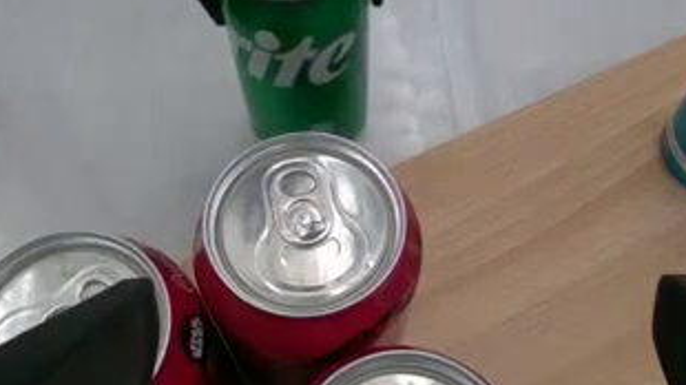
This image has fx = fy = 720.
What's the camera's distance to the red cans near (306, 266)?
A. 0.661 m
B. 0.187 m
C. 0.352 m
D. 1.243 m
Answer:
B.
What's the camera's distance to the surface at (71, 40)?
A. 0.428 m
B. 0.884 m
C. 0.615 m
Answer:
A.
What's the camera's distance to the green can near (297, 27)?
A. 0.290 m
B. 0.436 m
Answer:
A.
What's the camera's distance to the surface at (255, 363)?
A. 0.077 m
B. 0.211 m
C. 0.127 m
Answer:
B.
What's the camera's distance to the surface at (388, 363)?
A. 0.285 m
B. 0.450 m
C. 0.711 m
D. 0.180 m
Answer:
D.
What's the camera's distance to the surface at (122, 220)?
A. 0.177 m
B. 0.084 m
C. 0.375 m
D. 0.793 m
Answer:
C.
